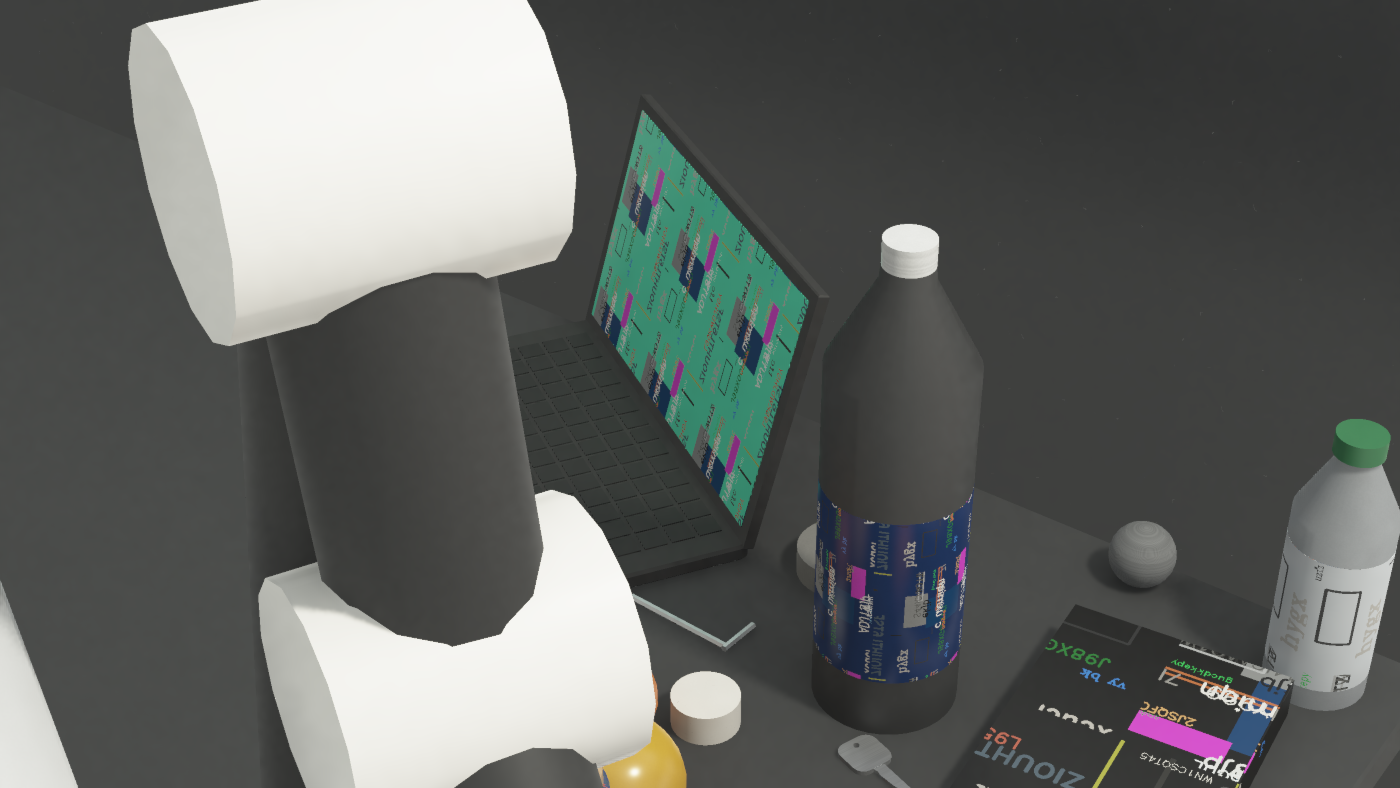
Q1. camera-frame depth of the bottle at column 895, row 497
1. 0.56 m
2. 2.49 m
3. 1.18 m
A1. 3. 1.18 m

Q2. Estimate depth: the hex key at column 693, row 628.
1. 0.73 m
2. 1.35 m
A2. 2. 1.35 m

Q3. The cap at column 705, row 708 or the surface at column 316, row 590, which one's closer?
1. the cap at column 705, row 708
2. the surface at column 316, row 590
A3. 2. the surface at column 316, row 590

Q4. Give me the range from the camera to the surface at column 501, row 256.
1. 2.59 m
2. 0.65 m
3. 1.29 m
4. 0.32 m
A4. 2. 0.65 m

